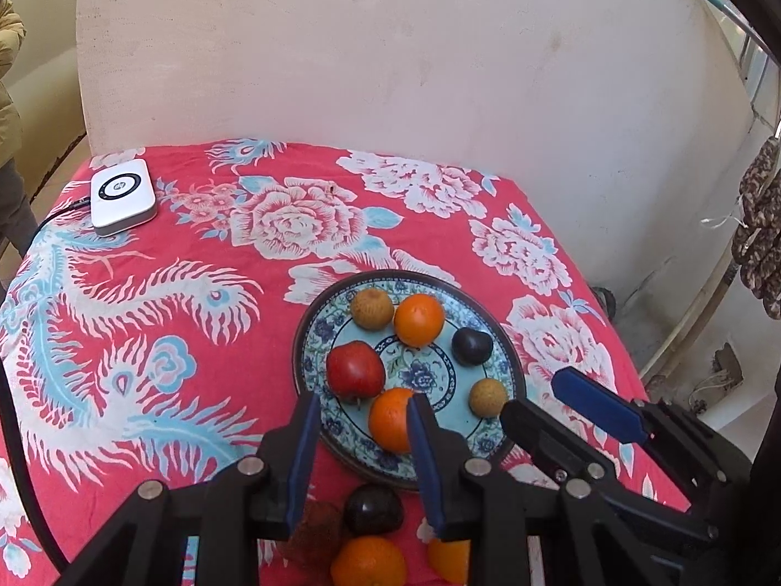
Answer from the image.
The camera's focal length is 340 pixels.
Input: Considering only the dark fruit at (374,510) and the dark plum at (472,347), is the dark fruit at (374,510) in the background or the foreground? Return JSON.
Output: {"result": "the foreground"}
Input: With a barrier placed midway between the red apple at (354,370) and the dark plum at (472,347), which side of it in the image, left or right, would the arm reach to grab the red apple at (354,370)? Return JSON.
Output: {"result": "left"}
